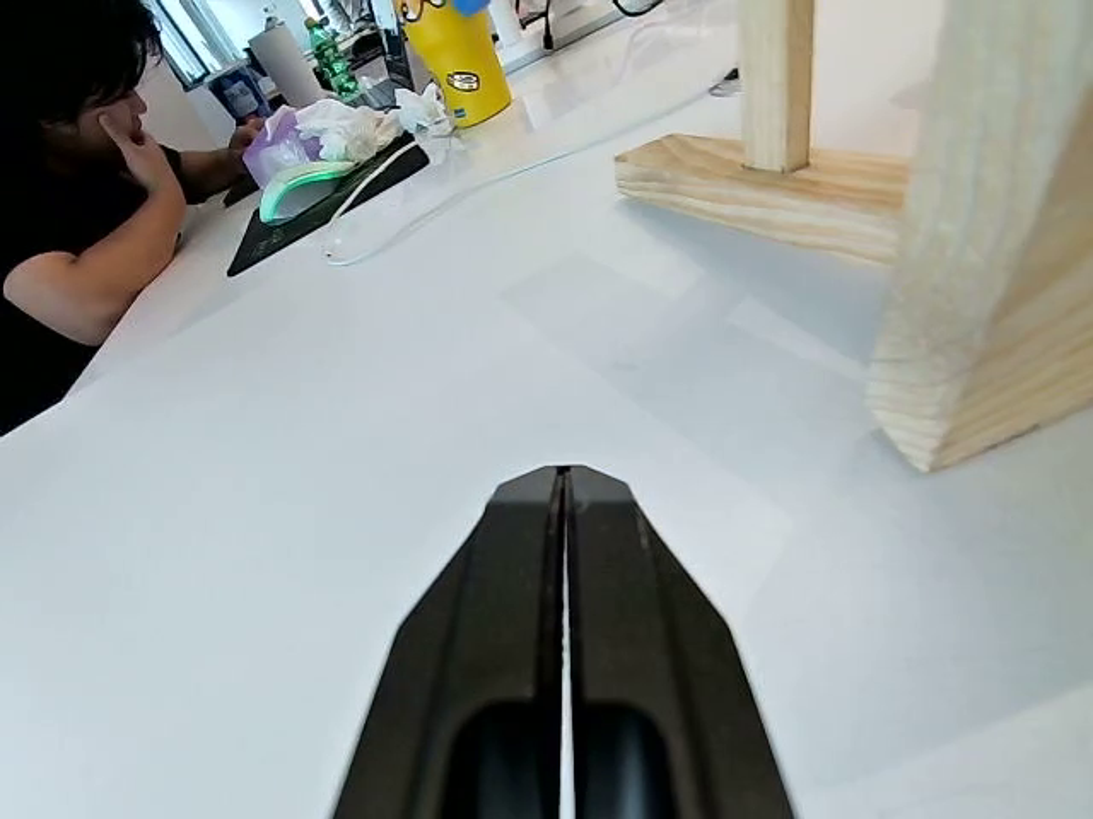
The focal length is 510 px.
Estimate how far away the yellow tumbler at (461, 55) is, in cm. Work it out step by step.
Actual size ~ 6.9 cm
Edge pixels: (428, 66), (493, 45)
Size in the image = sqrt((493 - 428)**2 + (66 - 45)**2) = 68 px
Depth = focal length * actual size / size in the image = 510 * 6.9 / 68 = 51.8 cm
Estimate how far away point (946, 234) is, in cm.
9.7
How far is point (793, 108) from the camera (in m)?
0.18
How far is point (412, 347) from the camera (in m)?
0.27
